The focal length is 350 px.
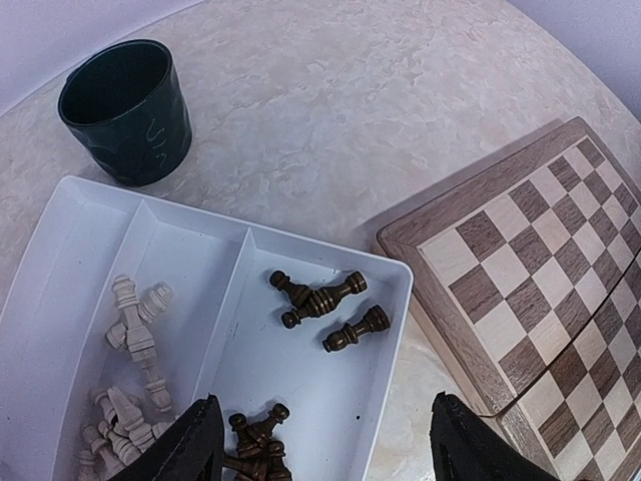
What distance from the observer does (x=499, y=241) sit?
231 millimetres

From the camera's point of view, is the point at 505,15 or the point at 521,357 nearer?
the point at 521,357

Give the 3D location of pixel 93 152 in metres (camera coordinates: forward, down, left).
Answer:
(0.211, -0.062, 0.162)

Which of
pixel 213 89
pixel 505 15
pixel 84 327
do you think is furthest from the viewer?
pixel 505 15

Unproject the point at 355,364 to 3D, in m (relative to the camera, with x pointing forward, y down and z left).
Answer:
(0.215, 0.078, -0.021)

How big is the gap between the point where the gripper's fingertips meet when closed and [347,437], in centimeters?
12.7

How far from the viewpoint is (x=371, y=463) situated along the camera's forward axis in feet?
0.64

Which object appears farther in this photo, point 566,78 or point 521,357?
point 566,78

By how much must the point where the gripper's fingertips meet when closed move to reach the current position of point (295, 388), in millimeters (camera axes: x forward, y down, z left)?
(114, 41, 17)

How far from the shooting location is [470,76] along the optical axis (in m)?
0.33

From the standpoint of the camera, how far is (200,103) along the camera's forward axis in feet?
0.97

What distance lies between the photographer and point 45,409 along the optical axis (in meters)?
0.18

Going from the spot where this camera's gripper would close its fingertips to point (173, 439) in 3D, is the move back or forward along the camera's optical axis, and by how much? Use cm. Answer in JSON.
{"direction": "back", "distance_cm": 2.5}

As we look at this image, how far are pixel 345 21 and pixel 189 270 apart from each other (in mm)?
324

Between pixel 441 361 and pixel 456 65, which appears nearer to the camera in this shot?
pixel 441 361

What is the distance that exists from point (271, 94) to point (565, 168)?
0.910 ft

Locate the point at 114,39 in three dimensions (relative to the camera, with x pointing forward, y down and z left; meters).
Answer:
(0.356, -0.263, 0.271)

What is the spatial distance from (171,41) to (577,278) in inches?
18.13

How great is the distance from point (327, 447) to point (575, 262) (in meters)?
0.23

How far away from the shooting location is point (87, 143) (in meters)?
0.20

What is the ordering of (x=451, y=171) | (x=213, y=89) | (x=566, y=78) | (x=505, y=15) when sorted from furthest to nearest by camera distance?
(x=505, y=15)
(x=566, y=78)
(x=213, y=89)
(x=451, y=171)

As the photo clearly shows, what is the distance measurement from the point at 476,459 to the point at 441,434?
24 mm

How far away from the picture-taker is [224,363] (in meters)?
0.21

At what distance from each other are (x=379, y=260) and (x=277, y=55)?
245 mm

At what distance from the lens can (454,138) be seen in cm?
29.6

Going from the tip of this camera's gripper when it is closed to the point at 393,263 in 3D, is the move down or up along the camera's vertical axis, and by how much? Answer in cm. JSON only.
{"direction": "up", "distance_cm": 3.8}

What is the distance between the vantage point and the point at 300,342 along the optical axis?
21.9 centimetres
